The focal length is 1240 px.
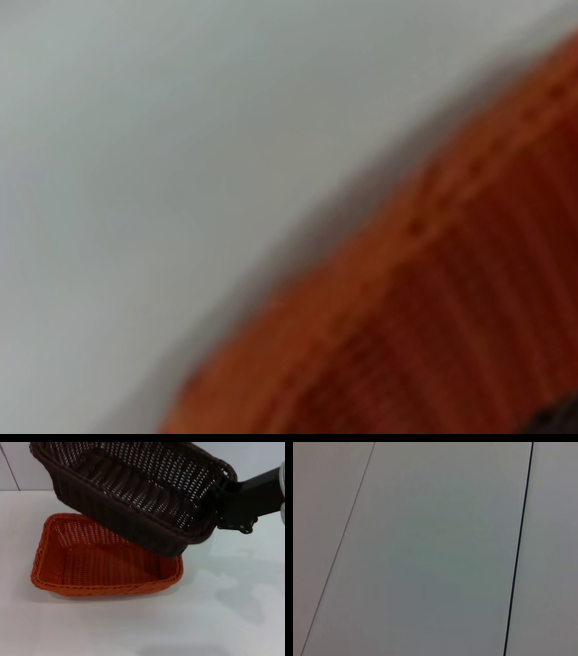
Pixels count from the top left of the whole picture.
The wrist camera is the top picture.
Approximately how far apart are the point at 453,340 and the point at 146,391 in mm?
112

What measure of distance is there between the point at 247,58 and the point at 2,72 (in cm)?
7.7

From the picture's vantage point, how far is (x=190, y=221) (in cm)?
37.1

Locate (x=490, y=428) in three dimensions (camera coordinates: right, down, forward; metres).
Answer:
(0.071, 0.075, 0.431)

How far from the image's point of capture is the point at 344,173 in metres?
0.41

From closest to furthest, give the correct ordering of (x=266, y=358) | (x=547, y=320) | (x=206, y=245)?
(x=266, y=358) < (x=206, y=245) < (x=547, y=320)

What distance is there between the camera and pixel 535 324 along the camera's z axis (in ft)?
1.46

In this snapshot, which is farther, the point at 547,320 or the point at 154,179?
the point at 547,320

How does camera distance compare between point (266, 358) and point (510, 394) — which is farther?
point (510, 394)

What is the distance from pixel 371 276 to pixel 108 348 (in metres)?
0.09

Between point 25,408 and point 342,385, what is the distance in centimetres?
10.0

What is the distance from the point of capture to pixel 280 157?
39.0 centimetres

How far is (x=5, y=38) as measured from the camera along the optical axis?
0.34 m

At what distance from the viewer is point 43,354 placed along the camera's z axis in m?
0.34

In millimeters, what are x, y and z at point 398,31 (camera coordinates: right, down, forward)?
(36, -62, 418)

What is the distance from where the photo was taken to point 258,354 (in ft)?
1.05

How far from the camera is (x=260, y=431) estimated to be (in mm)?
289
